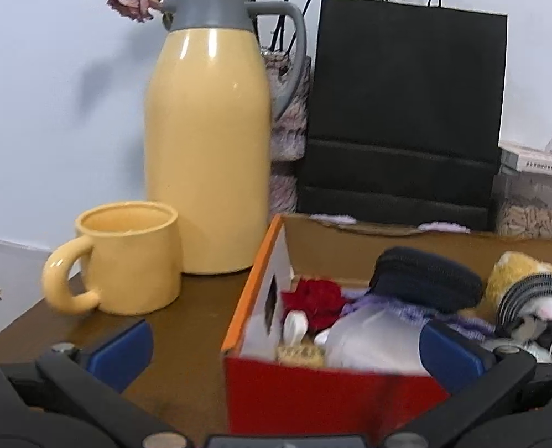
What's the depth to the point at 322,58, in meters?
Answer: 0.495 m.
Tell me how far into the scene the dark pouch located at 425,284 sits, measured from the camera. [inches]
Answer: 9.2 in.
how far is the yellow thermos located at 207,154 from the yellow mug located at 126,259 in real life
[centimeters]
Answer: 12.8 cm.
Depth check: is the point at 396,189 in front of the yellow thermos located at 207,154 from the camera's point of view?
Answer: No.
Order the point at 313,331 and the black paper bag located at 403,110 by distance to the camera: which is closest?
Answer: The point at 313,331.
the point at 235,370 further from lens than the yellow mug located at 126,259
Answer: No.
